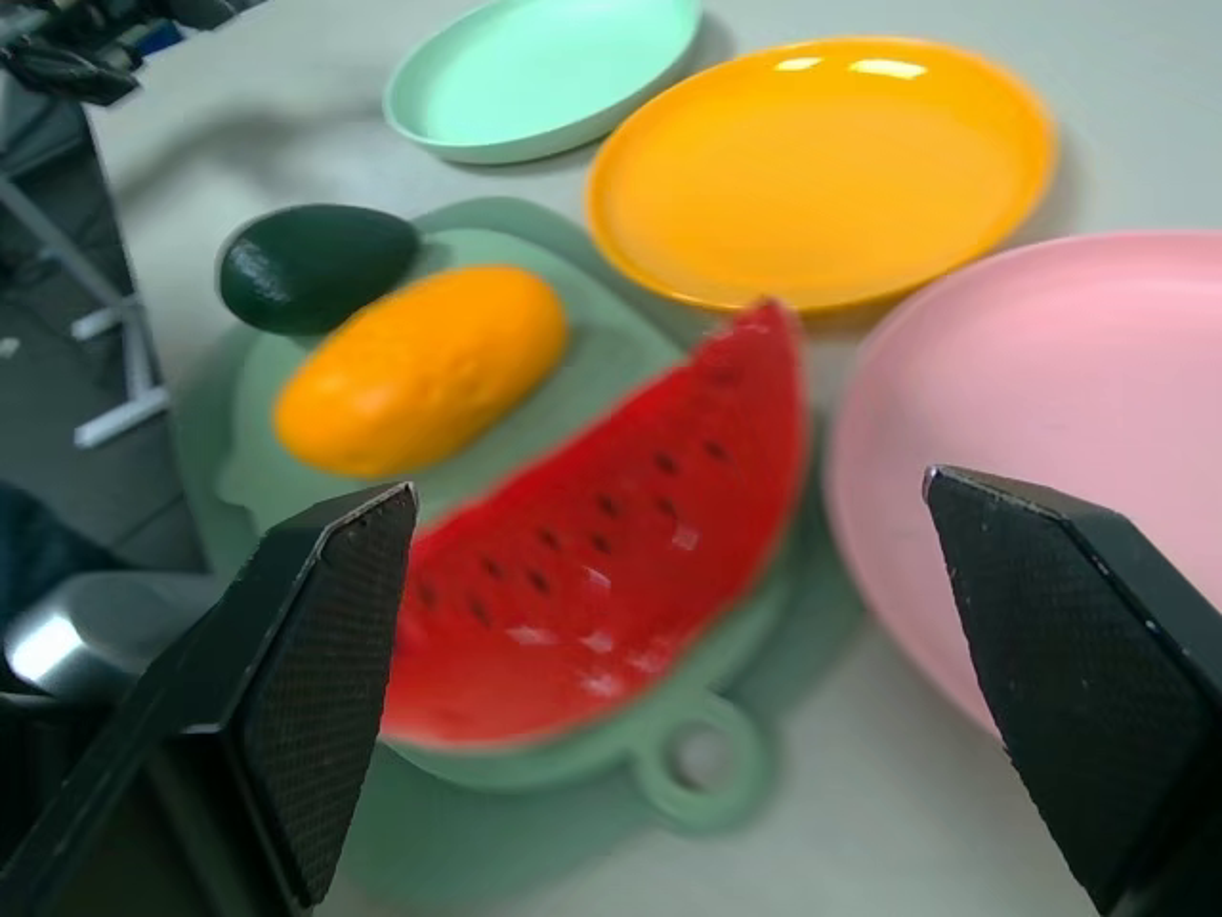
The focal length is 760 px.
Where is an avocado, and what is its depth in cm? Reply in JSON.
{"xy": [298, 268], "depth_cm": 32.4}
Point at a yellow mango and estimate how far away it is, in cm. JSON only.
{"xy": [422, 371], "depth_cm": 25.8}
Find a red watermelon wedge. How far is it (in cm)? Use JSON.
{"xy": [562, 591], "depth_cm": 18.9}
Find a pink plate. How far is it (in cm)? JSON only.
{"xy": [1058, 363], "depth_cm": 25.0}
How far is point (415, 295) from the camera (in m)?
0.278
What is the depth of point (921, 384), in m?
0.251
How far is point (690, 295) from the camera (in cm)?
30.7
